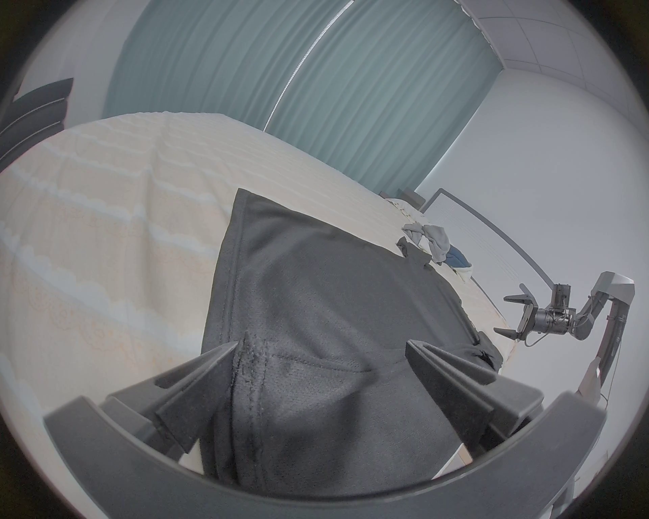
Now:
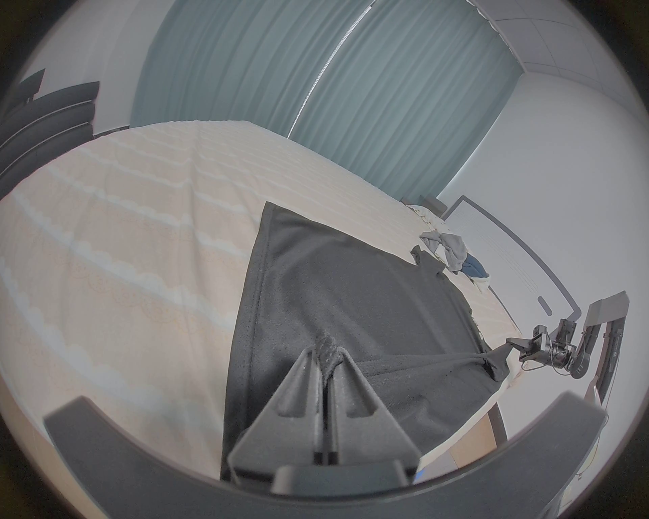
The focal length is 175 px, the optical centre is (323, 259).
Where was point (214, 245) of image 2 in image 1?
[172, 241]
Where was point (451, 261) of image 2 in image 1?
[435, 252]
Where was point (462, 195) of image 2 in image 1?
[440, 188]
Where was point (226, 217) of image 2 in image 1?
[190, 207]
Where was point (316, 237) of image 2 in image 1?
[299, 229]
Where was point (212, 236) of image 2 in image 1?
[171, 230]
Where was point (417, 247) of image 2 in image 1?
[403, 239]
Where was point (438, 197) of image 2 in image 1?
[416, 190]
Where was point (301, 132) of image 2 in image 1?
[276, 127]
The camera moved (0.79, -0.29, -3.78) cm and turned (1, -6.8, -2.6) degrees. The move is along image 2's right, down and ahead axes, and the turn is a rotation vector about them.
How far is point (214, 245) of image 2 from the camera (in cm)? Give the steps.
Same point in image 1: (172, 241)
Lens distortion: too large to triangulate
Estimated depth: about 16.7 cm
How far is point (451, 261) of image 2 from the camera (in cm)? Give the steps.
Same point in image 1: (435, 252)
Lens distortion: too large to triangulate
Estimated depth: about 61.8 cm
